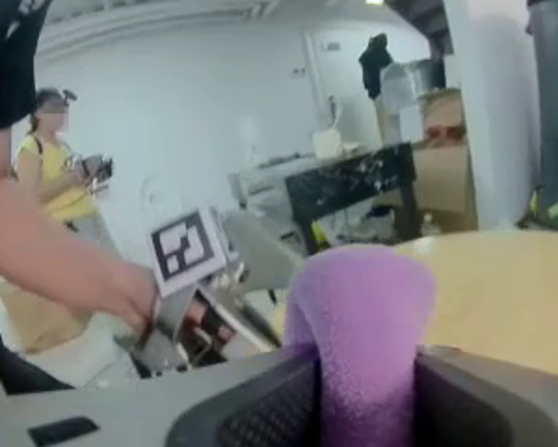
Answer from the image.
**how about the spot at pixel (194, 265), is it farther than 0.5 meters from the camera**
no

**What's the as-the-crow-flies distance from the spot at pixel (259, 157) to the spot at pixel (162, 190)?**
1.05 meters

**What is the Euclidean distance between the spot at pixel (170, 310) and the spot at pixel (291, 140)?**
3.09 meters

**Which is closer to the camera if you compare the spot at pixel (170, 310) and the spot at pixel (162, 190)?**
the spot at pixel (170, 310)

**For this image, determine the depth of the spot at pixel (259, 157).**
3.09 meters

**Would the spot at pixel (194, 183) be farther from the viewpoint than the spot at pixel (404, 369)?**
yes

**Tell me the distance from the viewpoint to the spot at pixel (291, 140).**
3.17 meters

